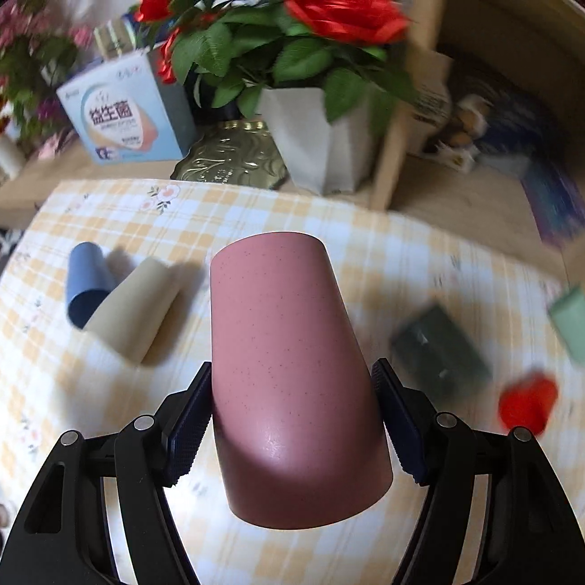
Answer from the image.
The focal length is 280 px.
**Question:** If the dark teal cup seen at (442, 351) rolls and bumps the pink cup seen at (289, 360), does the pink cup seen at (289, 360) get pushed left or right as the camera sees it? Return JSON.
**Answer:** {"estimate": "left"}

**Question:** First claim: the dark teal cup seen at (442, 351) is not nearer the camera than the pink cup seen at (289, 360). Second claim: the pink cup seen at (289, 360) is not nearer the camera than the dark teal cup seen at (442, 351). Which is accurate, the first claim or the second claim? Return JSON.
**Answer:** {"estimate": "the first claim"}

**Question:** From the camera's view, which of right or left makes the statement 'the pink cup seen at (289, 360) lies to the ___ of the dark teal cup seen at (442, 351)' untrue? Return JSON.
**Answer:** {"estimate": "right"}

